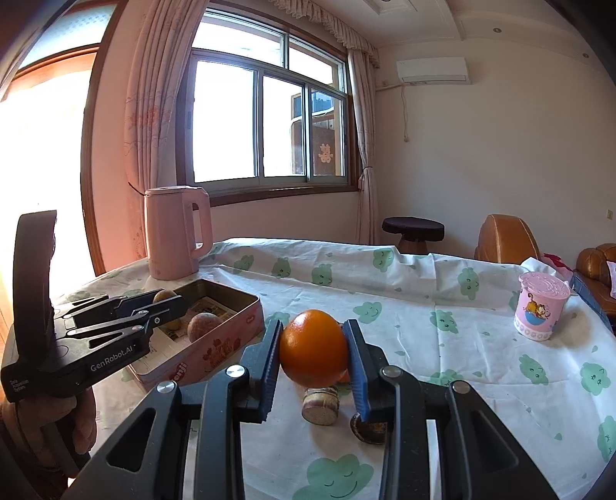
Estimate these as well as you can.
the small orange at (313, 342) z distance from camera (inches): 3.9
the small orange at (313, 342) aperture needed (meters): 0.031
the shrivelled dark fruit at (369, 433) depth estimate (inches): 6.0
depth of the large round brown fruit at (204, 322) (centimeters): 26.4
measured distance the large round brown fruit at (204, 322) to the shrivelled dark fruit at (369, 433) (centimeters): 22.1
